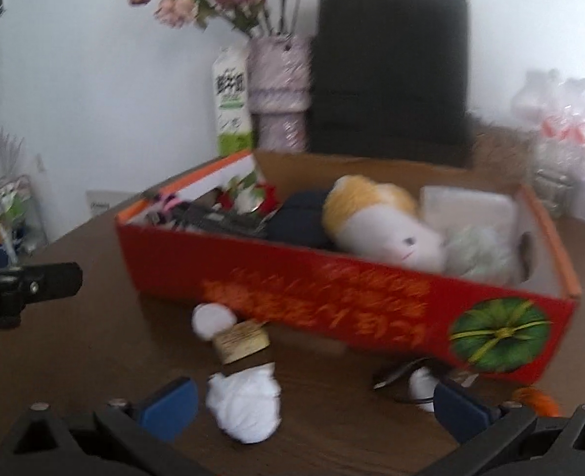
What depth does the camera see the tan labelled block at column 239, row 343 at? Give it in mm. Use a full sentence. The tan labelled block at column 239, row 343 is at a depth of 227 millimeters.
Compare the white crumpled cloth at column 248, row 402 with point column 132, row 41: which one is closer to the camera? Use a full sentence. Of the white crumpled cloth at column 248, row 402 and point column 132, row 41, the shallower in depth is the white crumpled cloth at column 248, row 402.
i need the depth for the yellow-and-white plush toy at column 384, row 226
Give it in mm. Use a full sentence. The camera is separated from the yellow-and-white plush toy at column 384, row 226 by 268 millimeters.
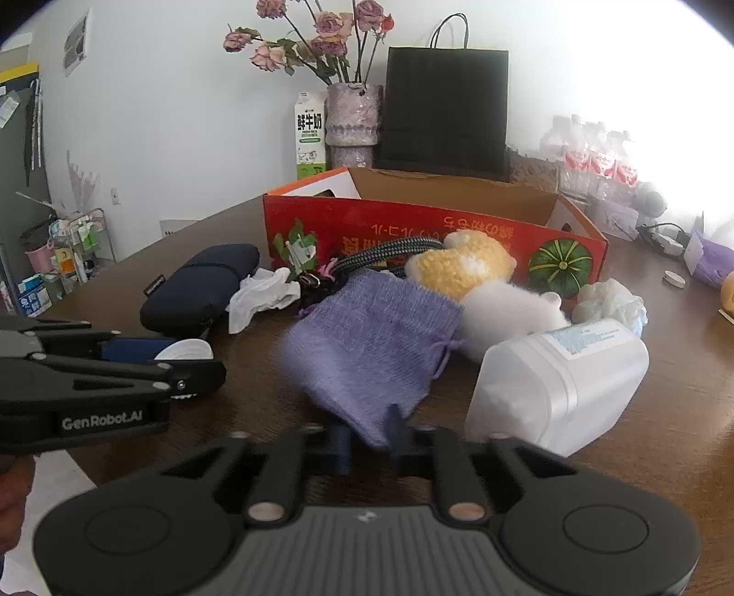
What depth does the camera see the translucent white plastic jar at column 559, row 381 at? Give it in mm. Use a full sentence. The translucent white plastic jar at column 559, row 381 is at a depth of 109 millimeters.
Compare point column 260, row 190 with point column 603, row 131: which one is closer to the camera? Use a full sentence. Of point column 260, row 190 and point column 603, row 131, the shallower in depth is point column 603, row 131.
i need the depth for point column 285, row 213
Give it in mm. Use a full sentence. The camera is separated from point column 285, row 213 by 319 millimeters.
